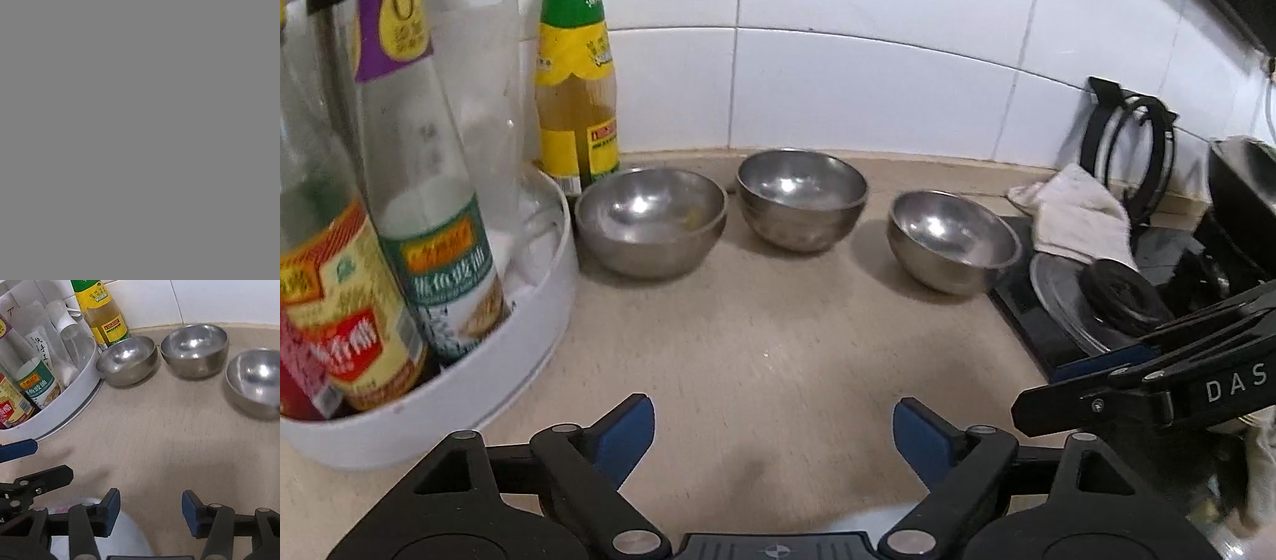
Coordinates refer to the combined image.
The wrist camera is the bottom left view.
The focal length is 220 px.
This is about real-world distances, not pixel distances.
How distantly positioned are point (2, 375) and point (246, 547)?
41.7 cm

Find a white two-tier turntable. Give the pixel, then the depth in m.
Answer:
(77, 402), 0.390 m

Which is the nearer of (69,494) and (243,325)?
(69,494)

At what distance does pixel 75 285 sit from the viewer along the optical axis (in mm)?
344

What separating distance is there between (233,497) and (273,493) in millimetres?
47

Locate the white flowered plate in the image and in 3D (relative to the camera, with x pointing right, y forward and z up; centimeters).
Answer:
(127, 537), at (-1.5, 21.9, -12.8)

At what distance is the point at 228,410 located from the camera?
0.972 ft

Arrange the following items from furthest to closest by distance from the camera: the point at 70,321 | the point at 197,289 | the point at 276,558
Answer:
the point at 70,321
the point at 197,289
the point at 276,558

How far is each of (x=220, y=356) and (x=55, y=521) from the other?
29.9 centimetres

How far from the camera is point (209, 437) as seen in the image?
10.96 inches

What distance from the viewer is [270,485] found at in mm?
209

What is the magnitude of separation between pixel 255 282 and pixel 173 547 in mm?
412

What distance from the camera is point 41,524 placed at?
0.070 m

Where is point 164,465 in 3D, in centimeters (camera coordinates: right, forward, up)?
(3.1, 27.6, -5.8)

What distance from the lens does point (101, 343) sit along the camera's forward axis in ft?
1.422

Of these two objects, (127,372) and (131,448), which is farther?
(127,372)

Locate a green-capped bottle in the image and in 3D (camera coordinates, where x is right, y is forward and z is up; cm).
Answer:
(96, 298), at (-8.1, 36.1, 22.4)

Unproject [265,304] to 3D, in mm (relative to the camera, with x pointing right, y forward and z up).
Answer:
(216, 309, 211)

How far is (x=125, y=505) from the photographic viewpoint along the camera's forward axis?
25.7 centimetres

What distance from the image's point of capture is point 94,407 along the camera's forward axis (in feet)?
1.330
